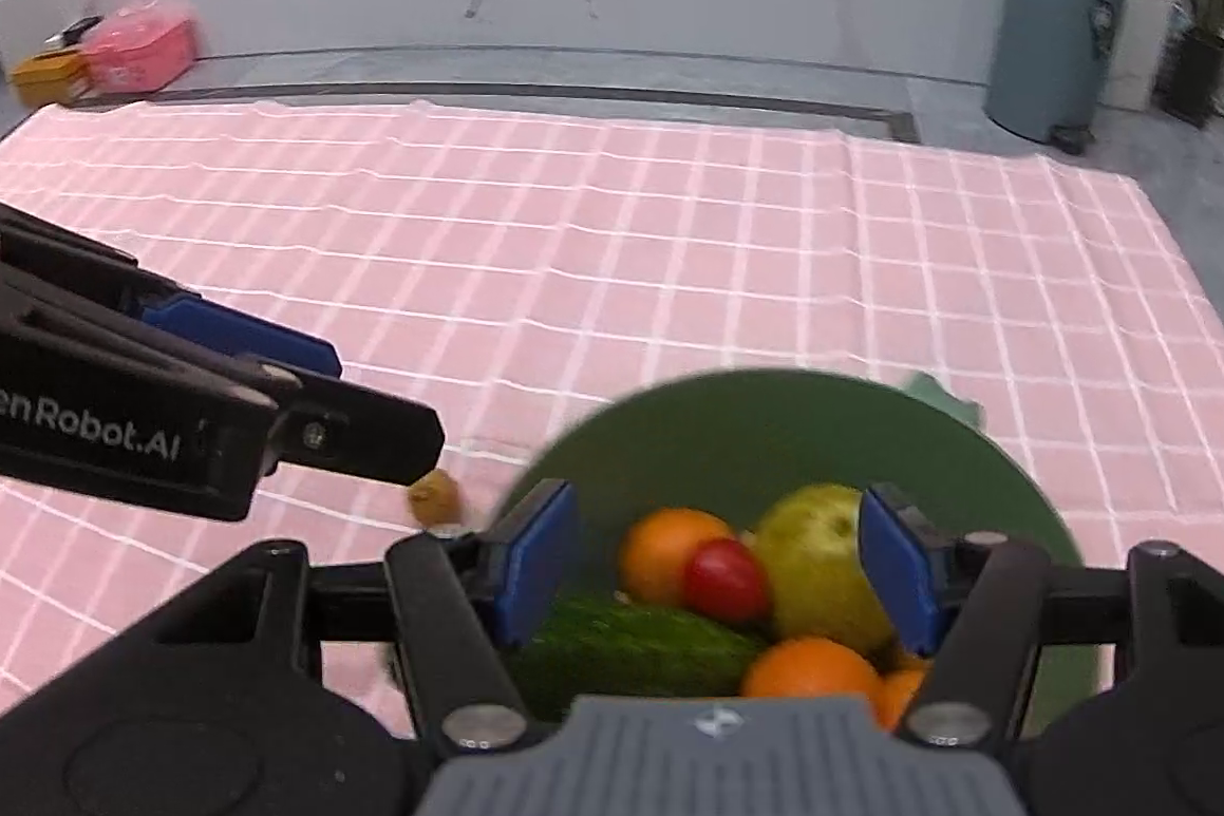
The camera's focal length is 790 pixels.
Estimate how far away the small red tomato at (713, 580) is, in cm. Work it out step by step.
Actual size ≈ 2.7 cm
Edges: (683, 578), (768, 585)
Apparent size = sqrt((768 - 683)^2 + (585 - 578)^2) = 85 px
Distance = focal length * actual size / apparent size = 790 * 2.7 / 85 = 25.1 cm
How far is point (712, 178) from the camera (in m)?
0.516
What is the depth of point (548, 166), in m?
0.518
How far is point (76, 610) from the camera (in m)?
0.236
